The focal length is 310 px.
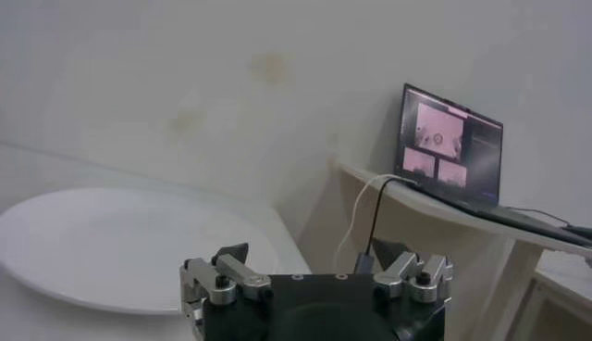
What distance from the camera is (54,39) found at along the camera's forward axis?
0.59 m

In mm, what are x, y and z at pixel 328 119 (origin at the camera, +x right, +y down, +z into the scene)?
(77, -144, 773)

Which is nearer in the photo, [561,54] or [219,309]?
[219,309]

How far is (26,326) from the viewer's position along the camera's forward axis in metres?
0.23

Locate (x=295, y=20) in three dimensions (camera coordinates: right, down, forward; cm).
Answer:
(-0.6, -35.7, 70.0)

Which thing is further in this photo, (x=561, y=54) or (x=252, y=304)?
(x=561, y=54)

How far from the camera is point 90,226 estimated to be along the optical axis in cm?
39.0

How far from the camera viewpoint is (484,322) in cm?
83.3

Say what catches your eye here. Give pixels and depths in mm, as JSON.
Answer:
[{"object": "laptop", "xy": [451, 148], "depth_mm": 801}, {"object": "flat white plate", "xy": [111, 246], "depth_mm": 366}]

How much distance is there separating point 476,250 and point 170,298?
95.4cm

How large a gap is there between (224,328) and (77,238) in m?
0.33

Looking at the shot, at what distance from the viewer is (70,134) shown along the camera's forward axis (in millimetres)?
632

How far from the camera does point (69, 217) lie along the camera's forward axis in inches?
15.16

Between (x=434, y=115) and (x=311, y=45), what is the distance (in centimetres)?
36.6

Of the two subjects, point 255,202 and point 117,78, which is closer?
point 117,78

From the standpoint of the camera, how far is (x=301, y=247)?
828 millimetres

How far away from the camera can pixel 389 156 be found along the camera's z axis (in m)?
0.84

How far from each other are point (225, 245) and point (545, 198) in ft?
3.69
